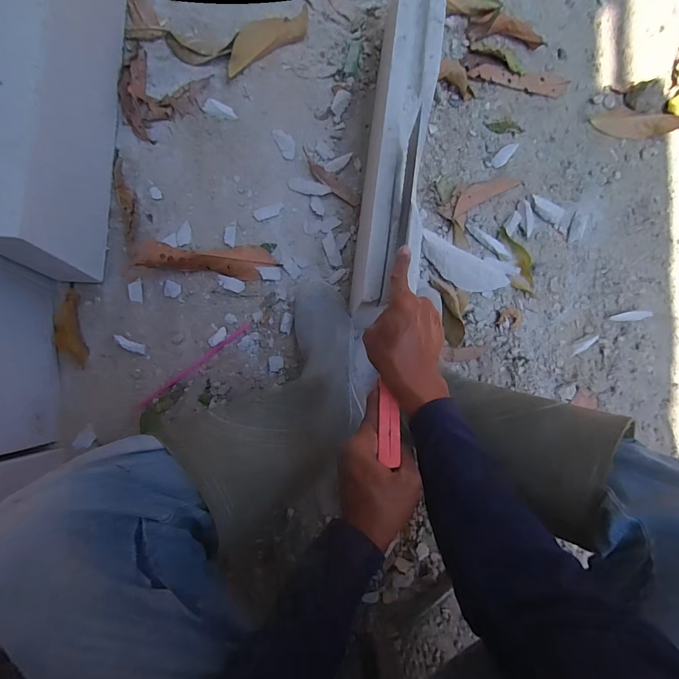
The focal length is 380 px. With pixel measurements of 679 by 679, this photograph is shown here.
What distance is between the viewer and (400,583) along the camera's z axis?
61.3 cm

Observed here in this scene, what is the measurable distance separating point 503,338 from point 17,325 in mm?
821

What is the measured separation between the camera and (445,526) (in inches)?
13.82

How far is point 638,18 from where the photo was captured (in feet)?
2.856

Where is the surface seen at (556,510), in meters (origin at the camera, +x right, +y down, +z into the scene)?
(0.233, 0.185, 0.400)

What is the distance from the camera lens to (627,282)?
0.780m

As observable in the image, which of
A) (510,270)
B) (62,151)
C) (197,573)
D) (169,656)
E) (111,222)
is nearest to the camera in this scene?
(169,656)

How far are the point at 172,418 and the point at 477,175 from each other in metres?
0.755

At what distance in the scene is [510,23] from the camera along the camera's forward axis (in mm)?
817

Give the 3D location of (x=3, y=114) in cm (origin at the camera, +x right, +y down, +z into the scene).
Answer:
(-43.6, -29.1, 49.1)

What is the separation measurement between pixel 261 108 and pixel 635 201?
2.604ft

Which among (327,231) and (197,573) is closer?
(197,573)

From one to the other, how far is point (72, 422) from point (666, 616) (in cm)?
80.0

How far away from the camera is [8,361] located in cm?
53.0

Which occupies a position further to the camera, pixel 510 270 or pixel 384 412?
pixel 510 270

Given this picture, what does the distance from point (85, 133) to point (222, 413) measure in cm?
51.7

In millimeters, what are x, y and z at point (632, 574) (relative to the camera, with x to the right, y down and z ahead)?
(277, 223, 351)

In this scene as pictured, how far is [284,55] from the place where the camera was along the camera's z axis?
76.2cm

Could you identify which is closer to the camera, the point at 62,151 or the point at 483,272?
the point at 62,151

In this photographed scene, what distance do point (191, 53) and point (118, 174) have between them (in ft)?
0.920

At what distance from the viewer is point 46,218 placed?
0.537m

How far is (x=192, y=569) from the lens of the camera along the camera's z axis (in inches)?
13.61

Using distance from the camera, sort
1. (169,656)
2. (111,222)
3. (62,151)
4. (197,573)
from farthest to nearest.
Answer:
(111,222) → (62,151) → (197,573) → (169,656)
